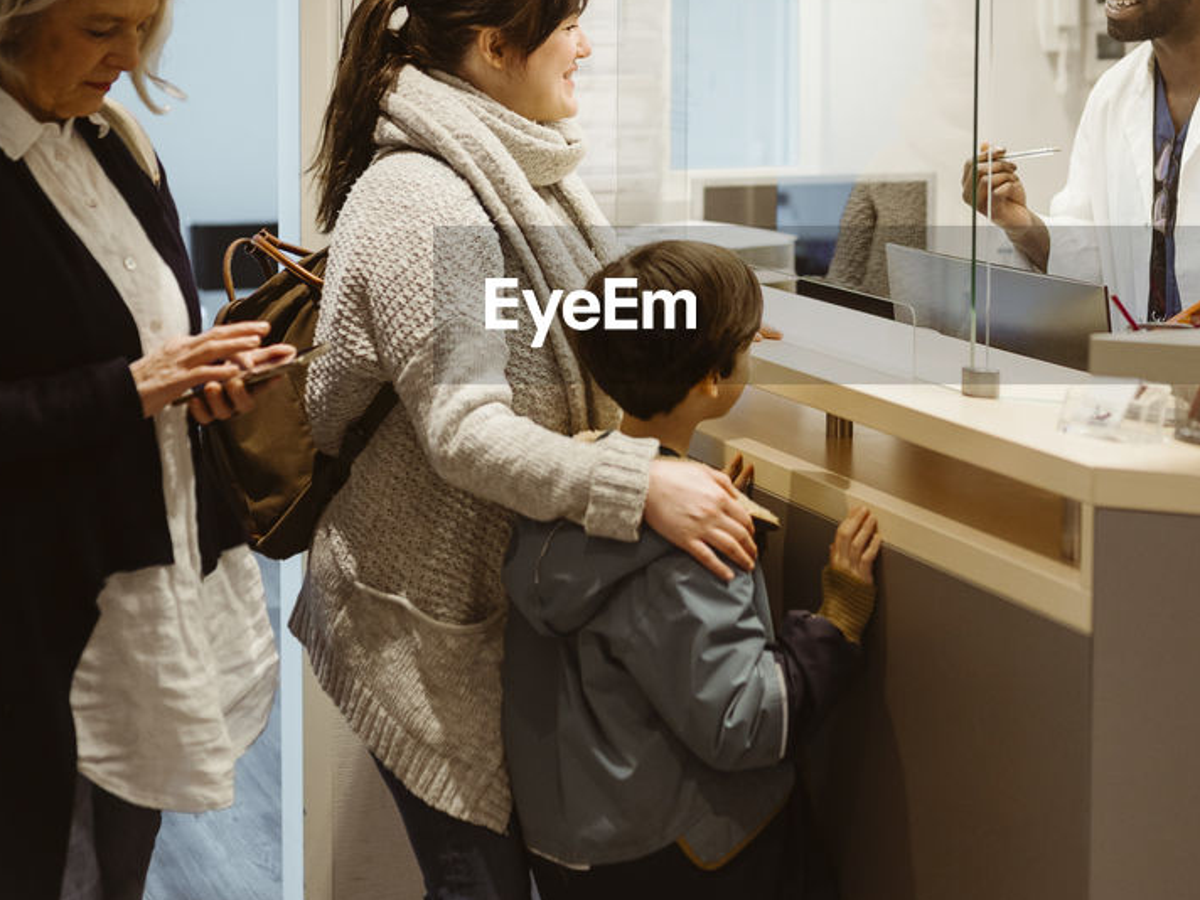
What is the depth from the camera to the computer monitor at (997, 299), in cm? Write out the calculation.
Edges: (890, 281), (1108, 328)
True size parallel to the image plane ≈ 22.2 cm
Apparent size = sqrt((1108 - 890)^2 + (328 - 281)^2) = 223 px
Focal length ≈ 1910 px
Distance from the camera = focal length * true size / apparent size = 1910 * 22.2 / 223 = 190.1 cm
